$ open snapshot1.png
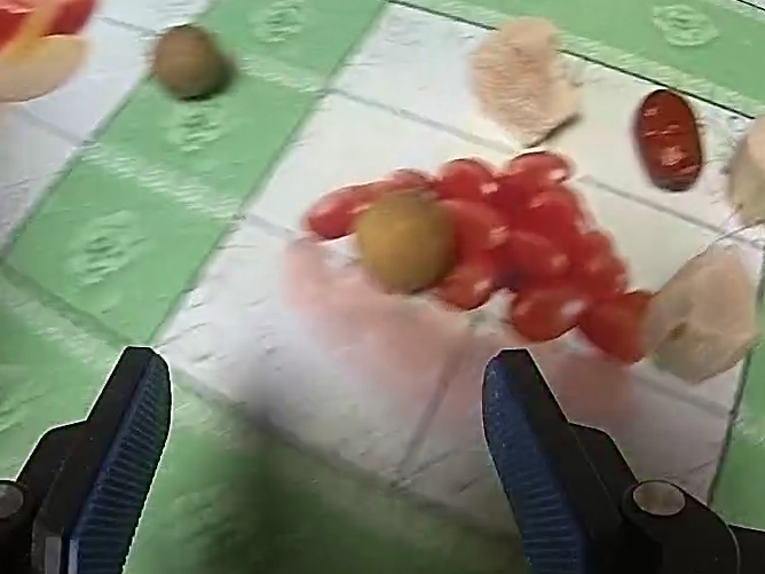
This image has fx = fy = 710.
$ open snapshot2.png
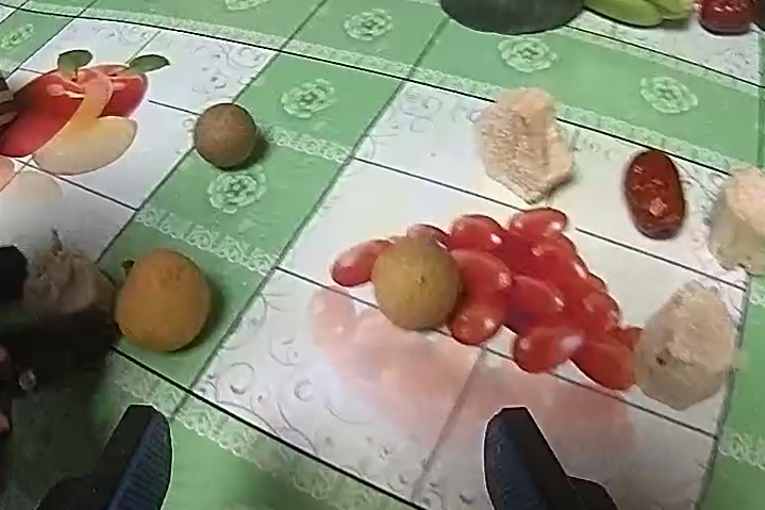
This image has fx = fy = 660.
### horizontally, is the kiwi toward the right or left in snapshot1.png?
left

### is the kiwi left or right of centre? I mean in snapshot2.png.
left

